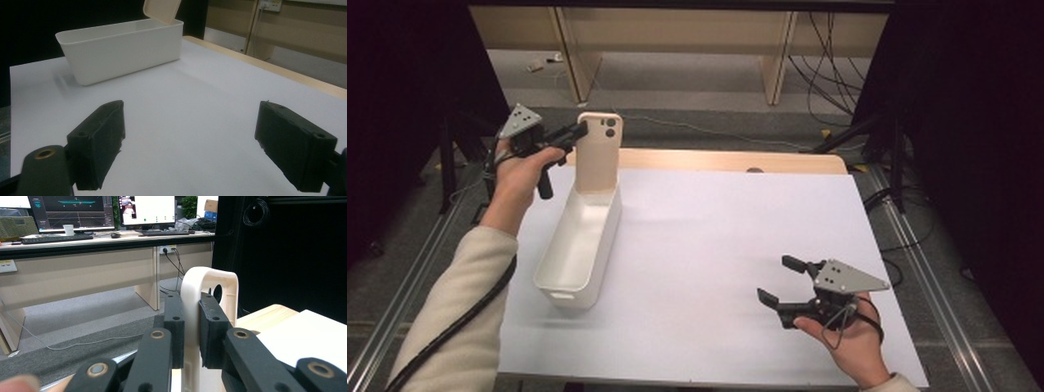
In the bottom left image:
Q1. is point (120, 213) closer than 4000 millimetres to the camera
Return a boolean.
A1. True

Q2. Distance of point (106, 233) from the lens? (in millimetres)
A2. 1652 millimetres

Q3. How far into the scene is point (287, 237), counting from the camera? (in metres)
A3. 1.125 metres

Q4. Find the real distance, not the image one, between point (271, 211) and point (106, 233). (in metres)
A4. 1.365 metres

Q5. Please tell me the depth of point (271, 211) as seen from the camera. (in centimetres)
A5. 116.6 centimetres

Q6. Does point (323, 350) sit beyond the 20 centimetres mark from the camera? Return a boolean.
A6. True

